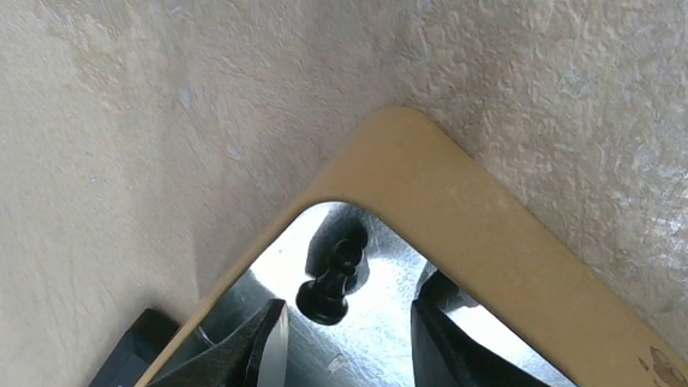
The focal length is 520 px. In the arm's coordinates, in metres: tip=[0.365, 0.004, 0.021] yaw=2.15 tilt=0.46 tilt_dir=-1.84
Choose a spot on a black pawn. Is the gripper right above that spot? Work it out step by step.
Black pawn: pixel (321, 302)
Spot straight below the gripper: (357, 295)
Error right in the image ≈ -0.003 m
Error up in the image ≈ 0.012 m
Image right, in the arm's axes = (cos(yaw), sin(yaw)) = (cos(2.15), sin(2.15)) = (-0.547, 0.837)
Image up, in the arm's axes = (-sin(yaw), cos(yaw)) = (-0.837, -0.547)
Move = error right × image right + error up × image up = -0.003 × (-0.547, 0.837) + 0.012 × (-0.837, -0.547) = (-0.008, -0.009) m
New position = tip + move = (0.365, 0.004) + (-0.008, -0.009) = (0.357, -0.005) m
Length of the move = √((-0.008)² + (-0.009)²) = 0.012 m
Lined up (within 0.02 m)? 0.012 < 0.02, so yes
